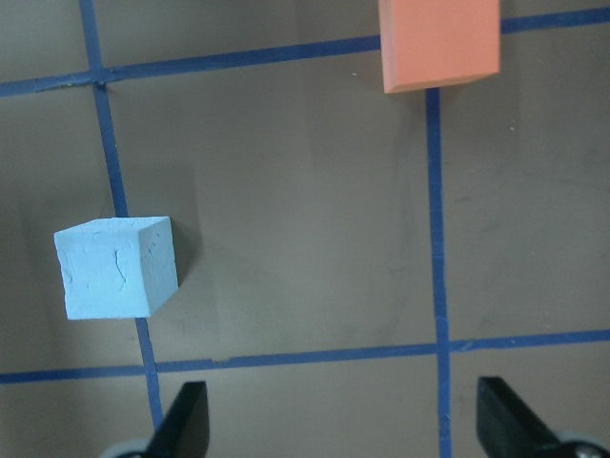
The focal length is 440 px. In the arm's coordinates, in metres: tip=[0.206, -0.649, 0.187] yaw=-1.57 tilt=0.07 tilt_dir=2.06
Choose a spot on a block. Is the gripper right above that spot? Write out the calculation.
Block: pixel (117, 262)
Going straight down, the gripper lands at: (336, 268)
Offset right in the image ≈ -0.144 m
Offset up in the image ≈ 0.018 m
Image right, in the arm's axes = (cos(yaw), sin(yaw)) = (cos(-1.57), sin(-1.57)) = (0.001, -1.000)
Image up, in the arm's axes = (-sin(yaw), cos(yaw)) = (1.000, 0.001)
Move = offset right * image right + offset up * image up = -0.144 * (0.001, -1.000) + 0.018 * (1.000, 0.001) = (0.018, 0.144) m
Target = tip + move = (0.206, -0.649) + (0.018, 0.144) = (0.224, -0.505) m
Length of the move = sqrt(0.018^2 + 0.144^2) = 0.145 m
Lined up (within 0.02 m)? 0.145 >= 0.02, so no
